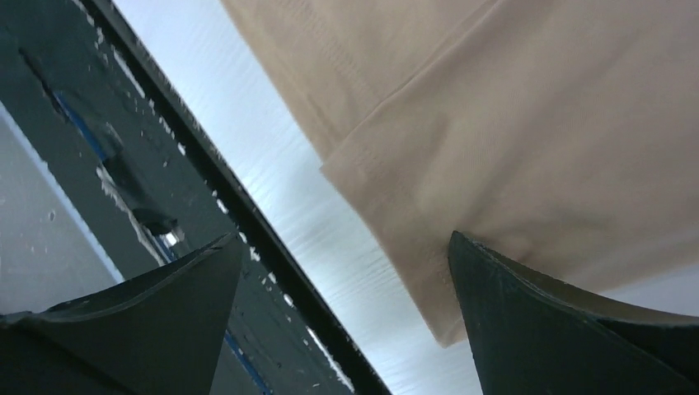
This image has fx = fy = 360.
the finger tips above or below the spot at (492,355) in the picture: Above.
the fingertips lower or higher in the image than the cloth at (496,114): Lower.
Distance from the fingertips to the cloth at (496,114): 0.077m.
